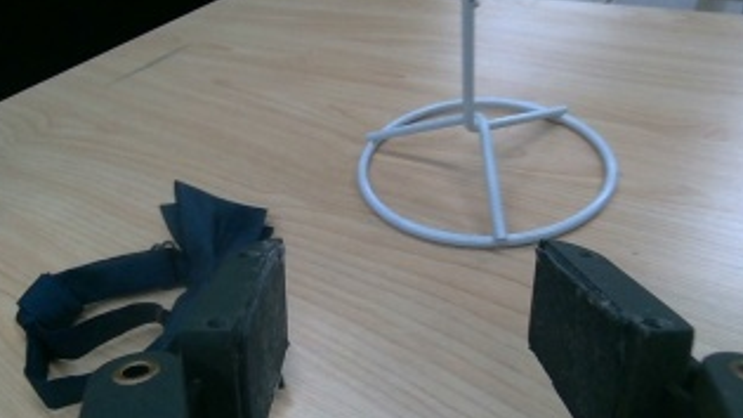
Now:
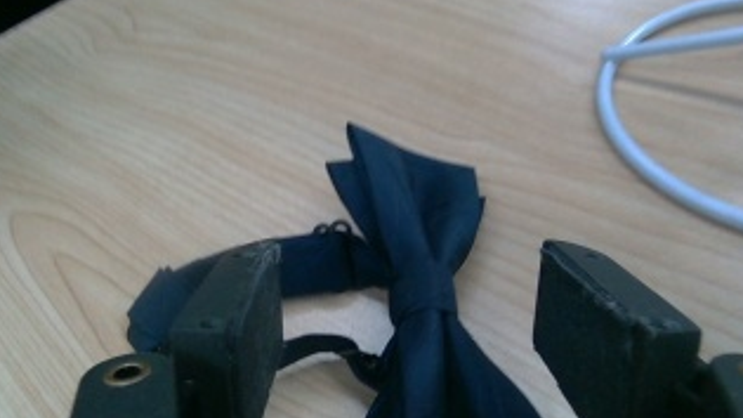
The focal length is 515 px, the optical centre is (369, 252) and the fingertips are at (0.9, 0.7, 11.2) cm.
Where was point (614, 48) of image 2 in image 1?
[374, 133]
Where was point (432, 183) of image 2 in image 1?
[230, 217]
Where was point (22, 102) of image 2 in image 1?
out of view
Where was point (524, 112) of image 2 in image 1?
[313, 175]
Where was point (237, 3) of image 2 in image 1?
[131, 107]
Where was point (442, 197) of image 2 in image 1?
[236, 224]
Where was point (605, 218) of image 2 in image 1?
[345, 236]
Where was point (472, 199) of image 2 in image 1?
[257, 227]
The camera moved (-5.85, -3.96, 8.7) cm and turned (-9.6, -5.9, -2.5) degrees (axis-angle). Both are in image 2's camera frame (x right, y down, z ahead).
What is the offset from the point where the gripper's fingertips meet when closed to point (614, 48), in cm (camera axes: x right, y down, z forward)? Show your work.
Match in image 1: (374, 133)
Lens distortion: small
With the camera's turn undone = (374, 133) rotated by (9.6, 5.9, 2.5) degrees = (437, 38)
Parallax in x = 437 - 614 = -177 px
Pixels from centre = 437 - 369 = 68 px
Depth = (focal length · move right - pixels from centre · move ahead) / parallax = (515 · (-5.85) - 68 · 8.7) / (-177) = (-3012.75 - 591.6) / (-177) = -3604.35 / (-177) = 20.4 cm
Right of the camera ≈ 9.8 cm
Down from the camera ≈ -8.1 cm
From the fingertips = (right, down, depth) - fingertips = (9.8, -8.1, 20.4) - (0.9, 0.7, 11.2) = (8.9, -8.8, 9.2) cm
Would the fingertips close on that exact spot? no
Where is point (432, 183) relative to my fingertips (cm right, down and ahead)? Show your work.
Match in image 1: (230, 217)
Lens distortion: small
With the camera's turn undone = (230, 217) rotated by (9.6, 5.9, 2.5) degrees = (286, 125)
Parallax in x = 286 - 432 = -146 px
Pixels from centre = 286 - 369 = -83 px
Depth = (focal length · move right - pixels from centre · move ahead) / parallax = (515 · (-5.85) - (-83) · 8.7) / (-146) = (-3012.75 - (-722.1)) / (-146) = -2290.65 / (-146) = 15.7 cm
Right of the camera = (x - centre x) · depth / focal length = (432 - 369) · 15.7 / 515 = 1.9 cm
Down from the camera = (y - centre y) · depth / focal length = (183 - 252) · 15.7 / 515 = -2.1 cm
From the fingertips = (right, down, depth) - fingertips = (1.9, -2.1, 15.7) - (0.9, 0.7, 11.2) = (1.0, -2.8, 4.5) cm
Would the fingertips close on that exact spot? no
